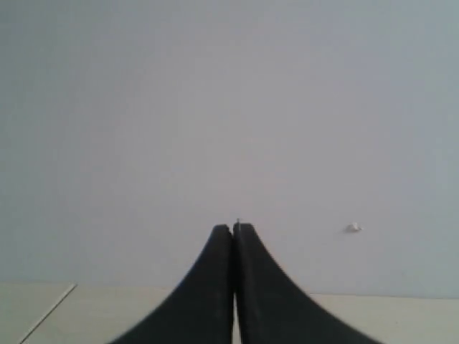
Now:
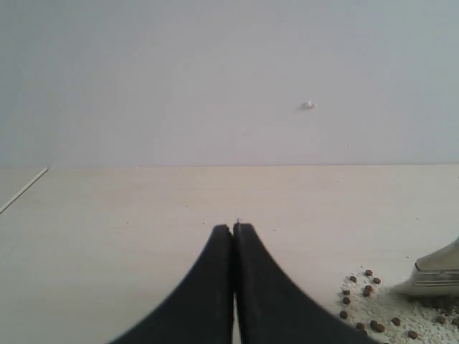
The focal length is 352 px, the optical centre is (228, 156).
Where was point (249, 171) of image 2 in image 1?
hidden
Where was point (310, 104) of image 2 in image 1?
[355, 227]
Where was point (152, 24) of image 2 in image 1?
[191, 146]
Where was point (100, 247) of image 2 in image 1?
out of view
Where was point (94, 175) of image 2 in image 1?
[118, 298]
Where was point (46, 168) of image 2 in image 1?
[71, 286]
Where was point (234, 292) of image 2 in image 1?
on the gripper
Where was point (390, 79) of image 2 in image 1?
[444, 206]
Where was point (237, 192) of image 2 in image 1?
hidden
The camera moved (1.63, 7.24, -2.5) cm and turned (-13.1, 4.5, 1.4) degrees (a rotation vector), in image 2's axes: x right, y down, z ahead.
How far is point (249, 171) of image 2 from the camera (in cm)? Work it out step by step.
In image 1: hidden, so can't triangulate
Depth: about 68.9 cm
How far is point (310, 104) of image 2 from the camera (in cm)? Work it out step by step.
In image 1: (355, 227)
Lens distortion: small
Corrected for the turn = (355, 227) rotated by (13.1, -4.5, -1.4) degrees = (323, 142)
Disparity in y = 142 - 104 = 38 px
Pixels from centre = 142 - 156 = -14 px
Depth = (focal length * move down - pixels from centre * move ahead) / disparity = (352 * 7.24 - (-14) * (-2.5)) / 38 = (2548.48 - 35) / 38 = 2513.48 / 38 = 66.1 cm
